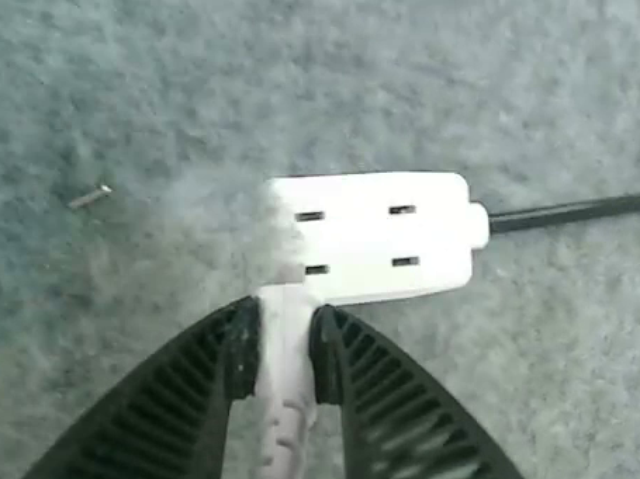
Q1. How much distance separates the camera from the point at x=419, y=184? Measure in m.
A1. 0.153 meters, roughly.

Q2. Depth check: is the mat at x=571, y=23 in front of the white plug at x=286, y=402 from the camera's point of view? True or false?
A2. False.

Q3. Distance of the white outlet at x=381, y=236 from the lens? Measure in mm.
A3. The depth is 147 millimeters.

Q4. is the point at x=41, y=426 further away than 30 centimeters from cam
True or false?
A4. False.

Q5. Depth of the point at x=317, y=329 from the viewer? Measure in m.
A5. The camera is 0.130 meters from the point at x=317, y=329.

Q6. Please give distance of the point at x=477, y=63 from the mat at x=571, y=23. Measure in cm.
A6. The distance is about 3.0 centimeters.

